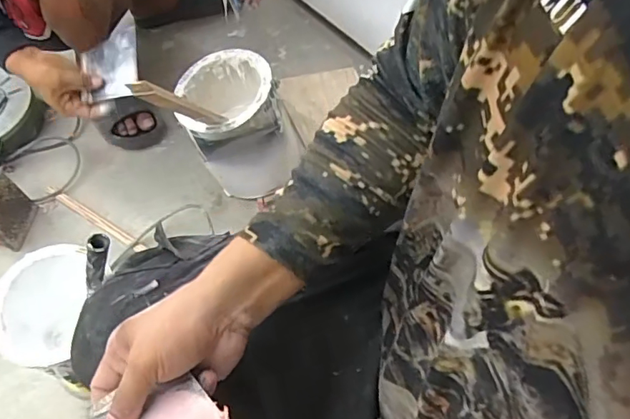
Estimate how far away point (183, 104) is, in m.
0.682
